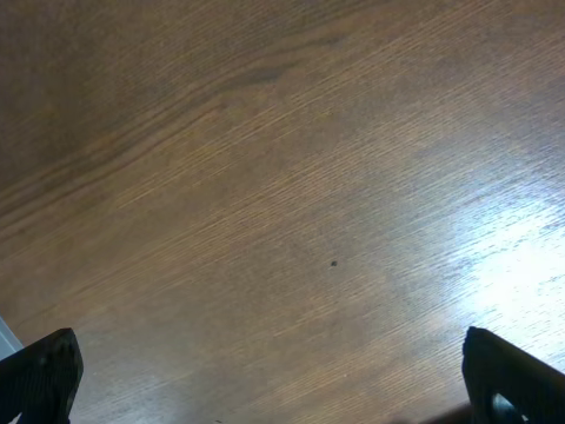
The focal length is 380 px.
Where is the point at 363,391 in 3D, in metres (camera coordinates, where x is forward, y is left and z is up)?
(0.328, -0.068, -0.153)

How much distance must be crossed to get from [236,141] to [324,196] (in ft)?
0.260

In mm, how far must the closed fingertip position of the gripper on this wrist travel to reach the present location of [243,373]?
257

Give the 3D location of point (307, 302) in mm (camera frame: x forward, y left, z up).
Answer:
(314, -20, -73)

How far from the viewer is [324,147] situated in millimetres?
290

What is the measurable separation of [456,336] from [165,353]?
0.244m

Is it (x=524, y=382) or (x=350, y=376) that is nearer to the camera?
(x=524, y=382)

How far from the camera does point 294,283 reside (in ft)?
1.019

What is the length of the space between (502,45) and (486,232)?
0.136 metres

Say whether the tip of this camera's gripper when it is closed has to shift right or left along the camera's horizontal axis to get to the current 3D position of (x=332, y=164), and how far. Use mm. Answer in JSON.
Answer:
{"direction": "right", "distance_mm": 42}

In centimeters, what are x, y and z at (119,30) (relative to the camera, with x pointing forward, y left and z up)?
(27.6, 12.1, 13.5)

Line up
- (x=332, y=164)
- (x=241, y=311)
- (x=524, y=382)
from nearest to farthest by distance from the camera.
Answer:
(x=524, y=382) < (x=332, y=164) < (x=241, y=311)

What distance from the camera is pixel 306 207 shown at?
299mm

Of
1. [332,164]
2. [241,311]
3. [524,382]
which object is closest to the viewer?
[524,382]

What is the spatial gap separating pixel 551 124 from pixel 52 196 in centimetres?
38.6

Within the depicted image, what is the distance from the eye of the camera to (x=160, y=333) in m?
0.322

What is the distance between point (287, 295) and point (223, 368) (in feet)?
0.288

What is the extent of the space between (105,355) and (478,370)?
325 mm

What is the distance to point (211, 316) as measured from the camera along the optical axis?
12.51 inches

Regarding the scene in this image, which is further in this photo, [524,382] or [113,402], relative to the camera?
[113,402]

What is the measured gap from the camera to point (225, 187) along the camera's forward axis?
0.297 m

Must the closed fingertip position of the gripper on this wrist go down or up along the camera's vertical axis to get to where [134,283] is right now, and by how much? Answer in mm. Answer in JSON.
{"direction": "down", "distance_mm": 25}

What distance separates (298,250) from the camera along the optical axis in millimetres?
305

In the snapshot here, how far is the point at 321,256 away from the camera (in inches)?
12.05

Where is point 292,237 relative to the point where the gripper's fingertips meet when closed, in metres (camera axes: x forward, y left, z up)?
(0.209, -0.012, 0.015)

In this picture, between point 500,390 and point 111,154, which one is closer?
point 500,390

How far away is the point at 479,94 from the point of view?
281 millimetres
